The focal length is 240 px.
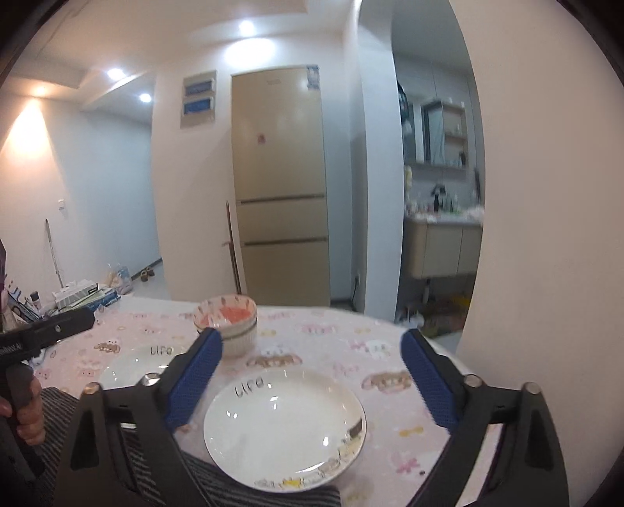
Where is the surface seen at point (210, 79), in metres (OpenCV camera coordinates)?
(-0.840, -1.518, 1.417)

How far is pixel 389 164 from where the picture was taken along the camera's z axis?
1313 millimetres

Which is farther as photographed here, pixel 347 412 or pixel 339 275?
pixel 339 275

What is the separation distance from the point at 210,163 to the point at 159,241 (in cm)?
83.5

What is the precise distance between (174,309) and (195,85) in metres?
1.91

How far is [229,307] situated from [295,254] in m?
0.93

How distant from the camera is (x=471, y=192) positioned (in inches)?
69.23

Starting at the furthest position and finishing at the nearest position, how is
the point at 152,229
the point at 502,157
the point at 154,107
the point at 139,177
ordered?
the point at 152,229 > the point at 139,177 > the point at 154,107 > the point at 502,157

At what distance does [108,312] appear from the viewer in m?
0.54

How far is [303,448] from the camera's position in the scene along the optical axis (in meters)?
0.23

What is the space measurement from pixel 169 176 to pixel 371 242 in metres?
1.69

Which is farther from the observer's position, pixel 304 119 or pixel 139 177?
pixel 139 177

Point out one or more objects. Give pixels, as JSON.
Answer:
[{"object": "bowls", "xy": [228, 318]}]

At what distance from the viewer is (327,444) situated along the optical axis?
23.1 cm

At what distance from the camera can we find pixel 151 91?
5.625ft

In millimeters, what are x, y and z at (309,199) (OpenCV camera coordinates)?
(-15, -352, 1297)

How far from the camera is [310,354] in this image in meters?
0.42

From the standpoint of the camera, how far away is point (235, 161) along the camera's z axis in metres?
1.22
